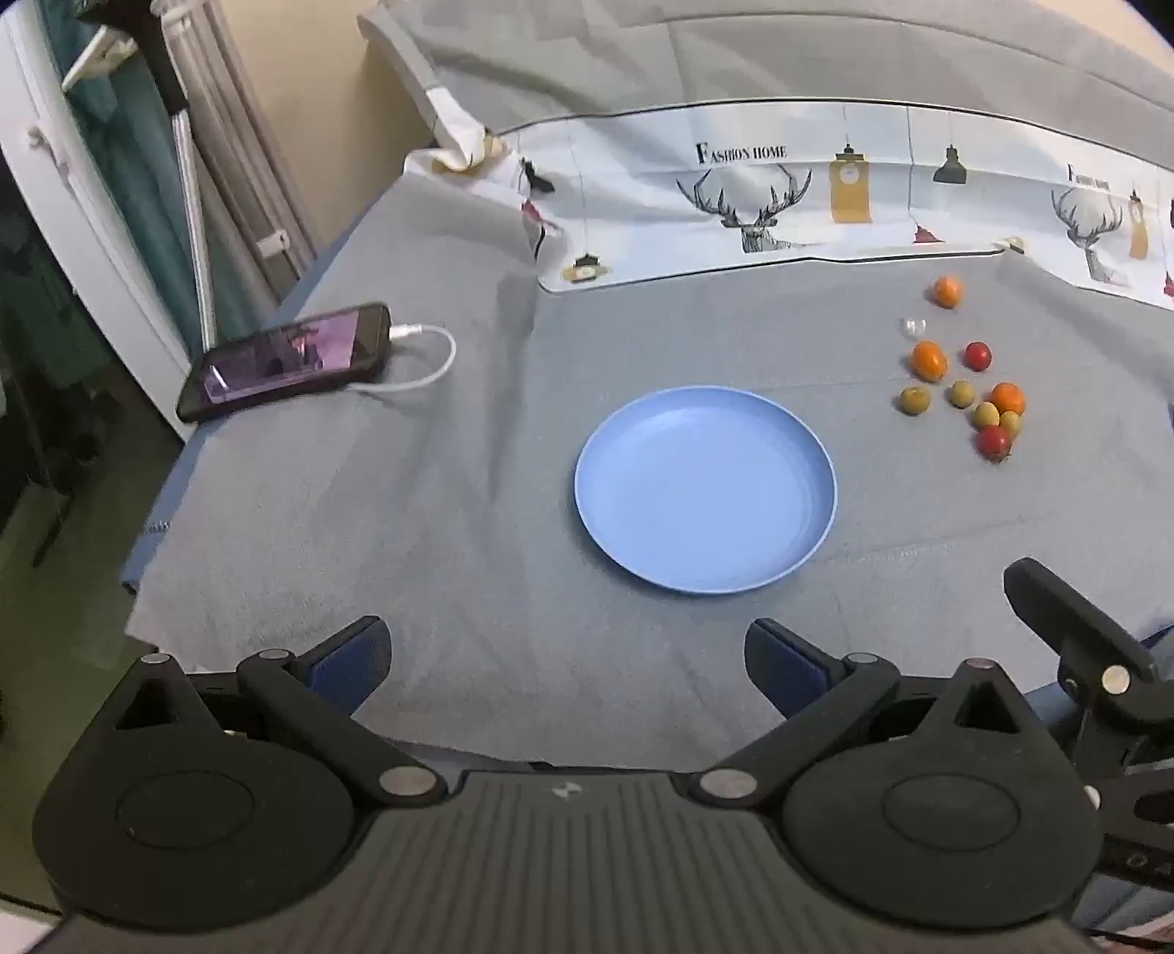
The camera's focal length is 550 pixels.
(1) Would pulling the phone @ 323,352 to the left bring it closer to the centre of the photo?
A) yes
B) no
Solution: B
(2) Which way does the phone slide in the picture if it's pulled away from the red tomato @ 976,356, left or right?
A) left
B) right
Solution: A
